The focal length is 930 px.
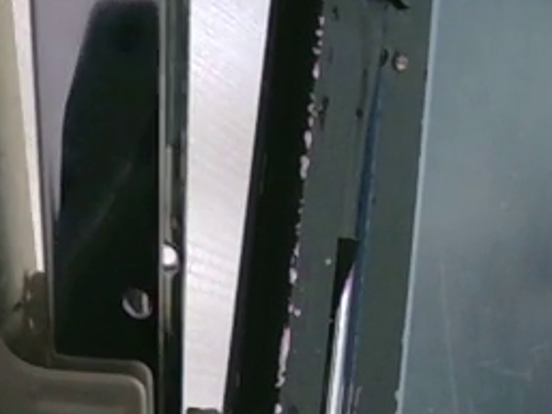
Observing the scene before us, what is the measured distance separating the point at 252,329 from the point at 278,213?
5.9 centimetres

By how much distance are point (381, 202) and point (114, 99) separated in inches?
16.68

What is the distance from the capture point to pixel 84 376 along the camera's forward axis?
10.4cm

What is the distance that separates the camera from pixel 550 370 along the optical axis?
760 millimetres

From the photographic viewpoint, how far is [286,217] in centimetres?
44.7

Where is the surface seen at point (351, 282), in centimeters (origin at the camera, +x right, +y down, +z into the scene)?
(3.6, 3.9, 48.5)

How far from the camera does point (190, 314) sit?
372mm

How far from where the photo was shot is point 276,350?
42.8 centimetres

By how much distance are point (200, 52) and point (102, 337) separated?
29.5 cm

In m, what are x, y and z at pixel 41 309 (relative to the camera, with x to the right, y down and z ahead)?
(-0.028, 0.012, 0.108)

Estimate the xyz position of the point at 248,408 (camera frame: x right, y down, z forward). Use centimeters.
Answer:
(-1.3, 9.0, 41.2)

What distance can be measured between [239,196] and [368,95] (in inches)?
5.25

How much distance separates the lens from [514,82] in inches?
28.08

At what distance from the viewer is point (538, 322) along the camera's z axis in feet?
2.417

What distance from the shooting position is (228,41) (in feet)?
1.337

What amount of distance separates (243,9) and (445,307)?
9.90 inches

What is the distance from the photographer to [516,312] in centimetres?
70.0
